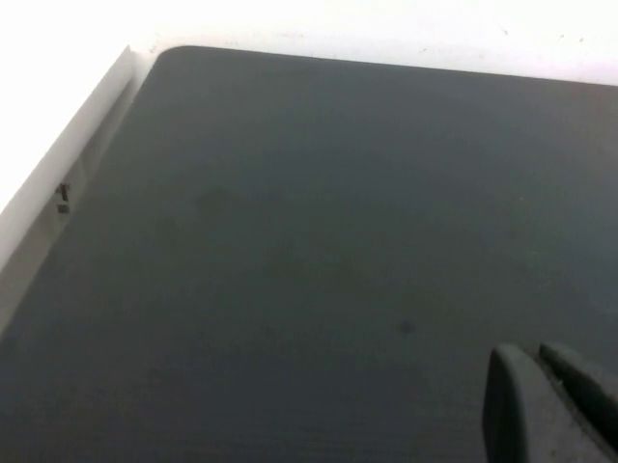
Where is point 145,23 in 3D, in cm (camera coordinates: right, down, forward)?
(-13.7, -18.9, 50.4)

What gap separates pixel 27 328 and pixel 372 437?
0.525 feet

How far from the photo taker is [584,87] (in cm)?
52.9

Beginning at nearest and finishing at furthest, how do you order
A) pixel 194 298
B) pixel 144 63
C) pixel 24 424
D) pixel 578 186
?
pixel 24 424 < pixel 194 298 < pixel 578 186 < pixel 144 63

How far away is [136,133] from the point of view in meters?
0.391

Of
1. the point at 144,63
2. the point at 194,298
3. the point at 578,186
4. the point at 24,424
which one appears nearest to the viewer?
the point at 24,424

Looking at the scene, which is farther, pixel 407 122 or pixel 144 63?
pixel 144 63

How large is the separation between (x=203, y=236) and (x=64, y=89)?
0.206 m

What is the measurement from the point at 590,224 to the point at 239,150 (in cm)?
23.0

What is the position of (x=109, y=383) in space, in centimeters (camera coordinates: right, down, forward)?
(-8.3, 5.9, 25.1)

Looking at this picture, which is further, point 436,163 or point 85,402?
point 436,163

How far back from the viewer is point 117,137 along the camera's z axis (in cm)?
38.5

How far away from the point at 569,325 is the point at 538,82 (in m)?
0.296

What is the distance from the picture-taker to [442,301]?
1.014ft

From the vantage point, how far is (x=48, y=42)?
19.45 inches

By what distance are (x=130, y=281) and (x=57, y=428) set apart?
0.082m

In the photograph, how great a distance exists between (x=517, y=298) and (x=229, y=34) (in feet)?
1.113

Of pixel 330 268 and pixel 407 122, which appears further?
pixel 407 122

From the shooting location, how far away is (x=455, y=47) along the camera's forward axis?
20.56 inches

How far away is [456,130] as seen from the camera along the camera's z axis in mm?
444

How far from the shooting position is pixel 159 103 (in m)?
0.422

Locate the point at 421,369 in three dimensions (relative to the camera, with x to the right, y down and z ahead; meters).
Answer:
(0.054, 0.059, 0.275)

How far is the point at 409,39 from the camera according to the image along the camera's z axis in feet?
1.697
